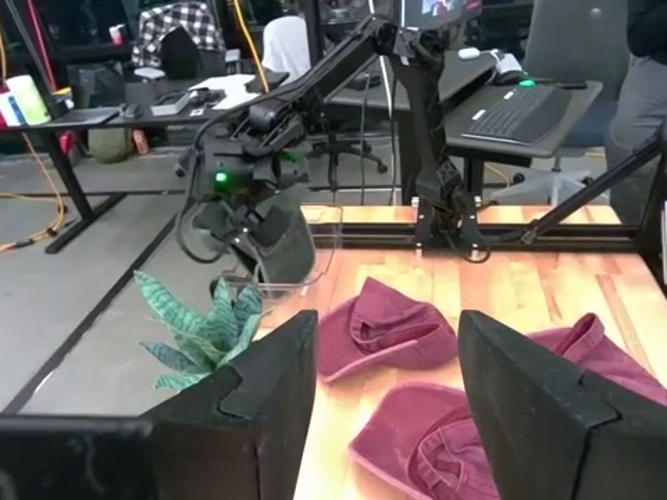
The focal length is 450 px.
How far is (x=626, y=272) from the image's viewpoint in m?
0.779

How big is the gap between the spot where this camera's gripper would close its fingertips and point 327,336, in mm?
616

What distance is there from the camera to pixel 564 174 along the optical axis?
2388 millimetres

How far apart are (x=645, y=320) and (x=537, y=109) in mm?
765

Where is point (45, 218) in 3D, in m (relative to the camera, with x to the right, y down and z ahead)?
(-1.987, -0.215, 3.108)

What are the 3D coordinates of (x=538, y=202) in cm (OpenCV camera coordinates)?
(105.4, -24.6, 228.8)

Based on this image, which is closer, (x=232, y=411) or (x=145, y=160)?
(x=232, y=411)

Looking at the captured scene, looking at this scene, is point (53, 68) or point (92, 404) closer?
point (92, 404)

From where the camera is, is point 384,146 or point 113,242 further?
point 384,146

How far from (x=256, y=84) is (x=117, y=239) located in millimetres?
1296

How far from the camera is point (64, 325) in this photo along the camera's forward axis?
85.40 inches

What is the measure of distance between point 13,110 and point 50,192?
137.5cm

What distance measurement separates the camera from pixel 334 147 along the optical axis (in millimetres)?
3138

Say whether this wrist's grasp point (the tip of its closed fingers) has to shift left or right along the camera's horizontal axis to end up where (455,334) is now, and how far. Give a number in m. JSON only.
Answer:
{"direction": "right", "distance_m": 0.168}

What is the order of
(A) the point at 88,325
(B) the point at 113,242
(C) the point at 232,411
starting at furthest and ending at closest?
(B) the point at 113,242, (A) the point at 88,325, (C) the point at 232,411

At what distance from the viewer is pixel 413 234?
93.6 cm

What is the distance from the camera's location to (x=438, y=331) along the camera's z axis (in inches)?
24.60

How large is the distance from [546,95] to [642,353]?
0.952m

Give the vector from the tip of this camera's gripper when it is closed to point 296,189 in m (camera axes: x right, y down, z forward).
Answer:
(-0.066, -0.110, 0.563)

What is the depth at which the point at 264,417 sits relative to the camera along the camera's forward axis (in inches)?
2.54

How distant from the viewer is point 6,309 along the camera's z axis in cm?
232.6

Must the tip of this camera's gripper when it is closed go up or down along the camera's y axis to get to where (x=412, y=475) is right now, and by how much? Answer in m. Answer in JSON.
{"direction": "down", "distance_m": 0.240}

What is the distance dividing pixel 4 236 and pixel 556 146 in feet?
10.855

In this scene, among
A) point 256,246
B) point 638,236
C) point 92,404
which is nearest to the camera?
point 256,246

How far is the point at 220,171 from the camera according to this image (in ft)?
1.752

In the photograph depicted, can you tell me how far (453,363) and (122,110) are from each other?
211.8cm

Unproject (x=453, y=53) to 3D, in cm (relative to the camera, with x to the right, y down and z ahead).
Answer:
(44.8, -73.1, 166.5)
